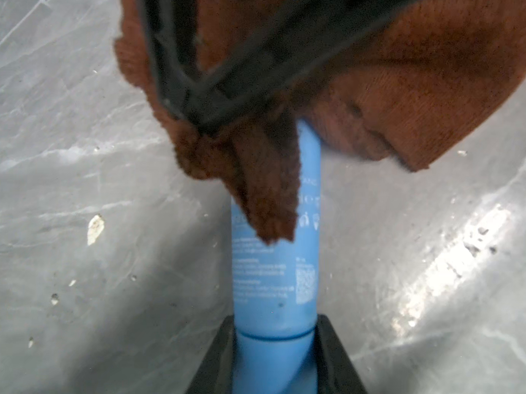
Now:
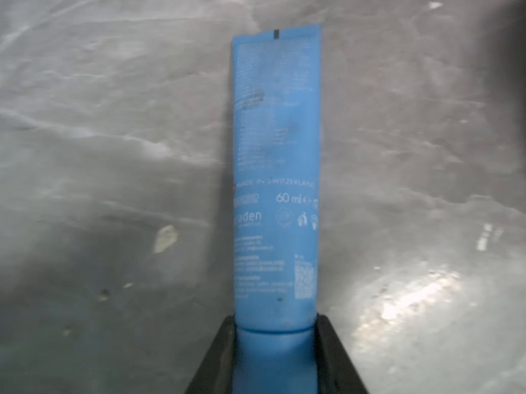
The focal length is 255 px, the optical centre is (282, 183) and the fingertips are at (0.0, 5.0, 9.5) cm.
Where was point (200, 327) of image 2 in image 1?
[141, 297]
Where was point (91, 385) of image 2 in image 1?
[61, 387]
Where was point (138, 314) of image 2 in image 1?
[86, 306]
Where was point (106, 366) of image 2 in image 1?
[69, 363]
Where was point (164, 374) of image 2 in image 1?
[122, 353]
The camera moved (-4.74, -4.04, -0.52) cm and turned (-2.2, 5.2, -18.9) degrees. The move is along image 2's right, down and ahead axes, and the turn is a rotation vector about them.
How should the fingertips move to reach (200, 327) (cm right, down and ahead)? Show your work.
Same point in image 1: (141, 297)
Lens distortion: small
With the camera's turn undone = (141, 297) rotated by (2.2, -5.2, 18.9) degrees = (82, 234)
Disparity in x = 82 − 200 = -118 px
Pixels from centre = 82 − 282 = -200 px
Depth = (focal length × move right − pixels from centre × move ahead) / disparity = (255 × (-4.74) − (-200) × (-0.52)) / (-118) = (-1208.7 − 104) / (-118) = -1312.7 / (-118) = 11.1 cm
Right of the camera ≈ -3.6 cm
Down from the camera ≈ 5.9 cm
From the fingertips = (right, down, depth) − fingertips = (-3.6, 5.9, 11.1) − (0.0, 5.0, 9.5) = (-3.6, 0.9, 1.6) cm
Between the fingers? maybe
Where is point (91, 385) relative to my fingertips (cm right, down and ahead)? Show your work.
Same point in image 1: (61, 387)
Lens distortion: small
With the camera's turn undone = (61, 387) rotated by (2.2, -5.2, 18.9) degrees = (-36, 299)
Disparity in x = -36 − 91 = -127 px
Pixels from centre = -36 − 282 = -318 px
Depth = (focal length × move right − pixels from centre × move ahead) / disparity = (255 × (-4.74) − (-318) × (-0.52)) / (-127) = (-1208.7 − 165.36) / (-127) = -1374.06 / (-127) = 10.8 cm
Right of the camera ≈ -8.1 cm
Down from the camera ≈ 8.0 cm
From the fingertips = (right, down, depth) − fingertips = (-8.1, 8.0, 10.8) − (0.0, 5.0, 9.5) = (-8.1, 3.0, 1.3) cm
Between the fingers? no
